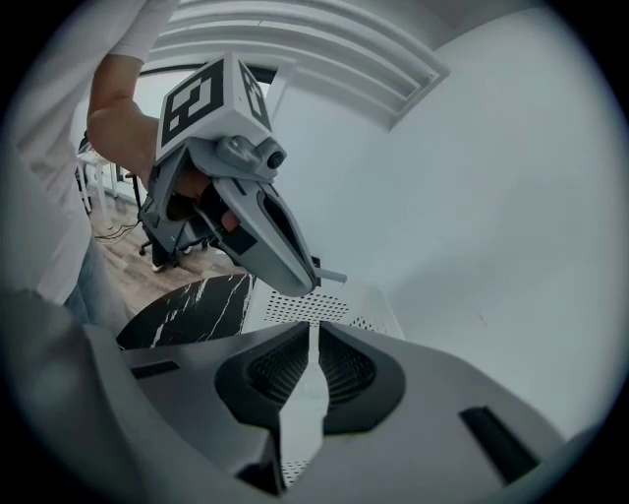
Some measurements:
Operator: Is the separation between the point at (339, 122) and the camera under 50 centimetres? (yes/no)
Robot: no
Operator: Give me the range from the camera to the point at (433, 321). Use centimetres. No need to be exact. Reply in plain English.
Robot: The camera sees the point at (433, 321) at a depth of 36 centimetres.
Operator: I want the one farther from the camera, the point at (362, 223) or the point at (257, 138). Reply in plain English.
Robot: In terms of distance to the camera, between the point at (362, 223) and the point at (257, 138) the larger belongs to the point at (362, 223).
